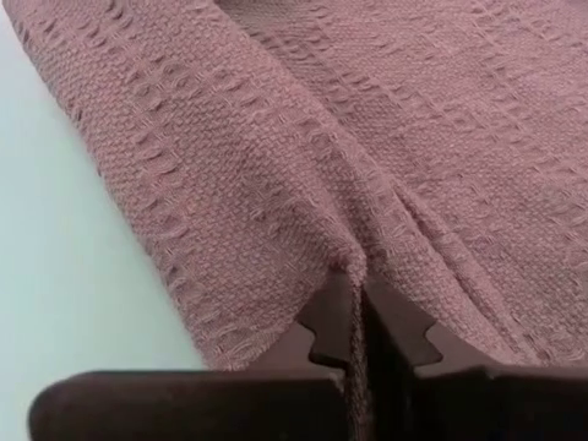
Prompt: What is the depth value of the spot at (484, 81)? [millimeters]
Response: I'd say 156 millimeters.

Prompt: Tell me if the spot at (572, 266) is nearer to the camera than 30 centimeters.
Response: yes

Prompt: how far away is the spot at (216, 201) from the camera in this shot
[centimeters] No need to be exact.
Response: Somewhere near 11 centimeters.

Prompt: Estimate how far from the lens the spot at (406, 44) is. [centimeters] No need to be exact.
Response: Around 16 centimeters.

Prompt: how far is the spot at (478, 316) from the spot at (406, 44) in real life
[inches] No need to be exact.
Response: I'd say 4 inches.

